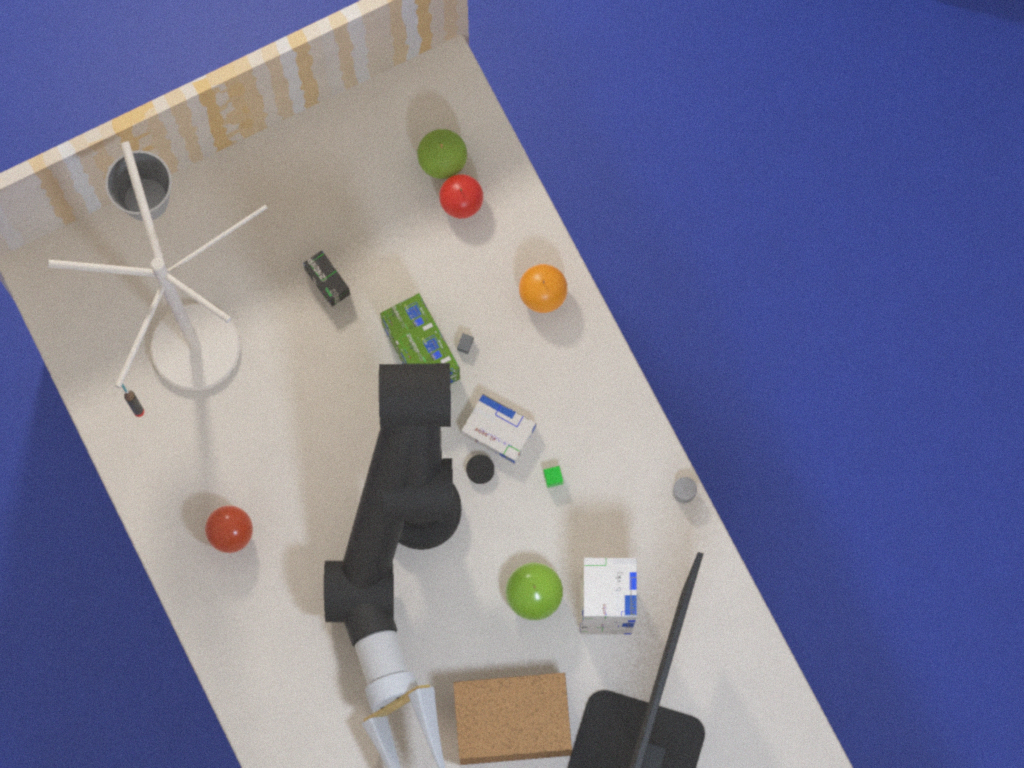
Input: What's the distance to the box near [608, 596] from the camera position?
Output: ~3.83 meters
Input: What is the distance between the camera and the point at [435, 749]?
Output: ~3.85 meters
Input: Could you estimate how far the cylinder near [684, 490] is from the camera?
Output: ~4.03 meters
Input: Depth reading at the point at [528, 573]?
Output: ~3.96 meters
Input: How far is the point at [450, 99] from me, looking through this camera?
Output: ~4.18 meters
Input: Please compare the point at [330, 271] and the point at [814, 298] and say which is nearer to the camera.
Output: The point at [330, 271]
